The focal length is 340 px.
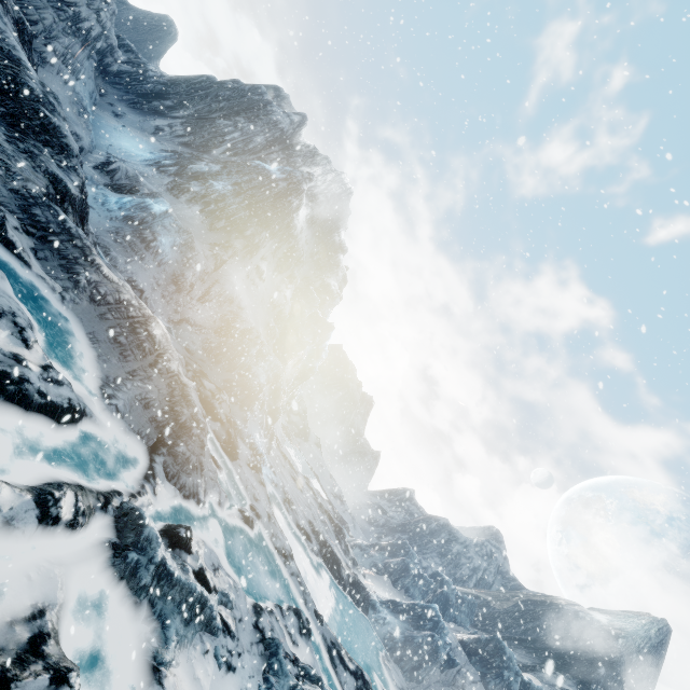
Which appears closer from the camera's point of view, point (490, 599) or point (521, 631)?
point (521, 631)

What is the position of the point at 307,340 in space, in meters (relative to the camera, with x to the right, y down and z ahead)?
(-5.09, -0.66, 47.25)

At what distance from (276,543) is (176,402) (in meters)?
10.1

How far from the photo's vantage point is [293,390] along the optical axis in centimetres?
4900

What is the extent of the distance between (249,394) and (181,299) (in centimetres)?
862

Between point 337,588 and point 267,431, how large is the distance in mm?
13739

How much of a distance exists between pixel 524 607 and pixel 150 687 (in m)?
64.1

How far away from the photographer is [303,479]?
43625 millimetres

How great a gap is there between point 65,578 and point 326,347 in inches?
1772

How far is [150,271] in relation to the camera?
22.5 metres

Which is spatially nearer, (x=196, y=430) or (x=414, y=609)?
(x=196, y=430)

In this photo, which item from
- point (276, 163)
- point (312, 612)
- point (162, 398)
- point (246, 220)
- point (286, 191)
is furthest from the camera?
point (276, 163)

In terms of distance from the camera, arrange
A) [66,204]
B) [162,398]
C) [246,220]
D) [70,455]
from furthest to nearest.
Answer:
[246,220] → [66,204] → [162,398] → [70,455]

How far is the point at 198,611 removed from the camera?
28.3 ft

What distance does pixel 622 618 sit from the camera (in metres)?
53.9

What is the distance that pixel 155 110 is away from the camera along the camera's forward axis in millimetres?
36969

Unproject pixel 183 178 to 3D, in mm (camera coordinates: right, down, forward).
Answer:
(-14950, -15450, 32000)

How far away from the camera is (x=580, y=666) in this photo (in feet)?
143

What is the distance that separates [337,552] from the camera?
116ft

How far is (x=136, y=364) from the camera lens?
1315 centimetres

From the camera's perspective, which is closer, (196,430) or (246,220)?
(196,430)

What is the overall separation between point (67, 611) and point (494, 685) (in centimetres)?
4533

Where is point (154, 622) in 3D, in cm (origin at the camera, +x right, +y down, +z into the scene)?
(-409, 596, 741)
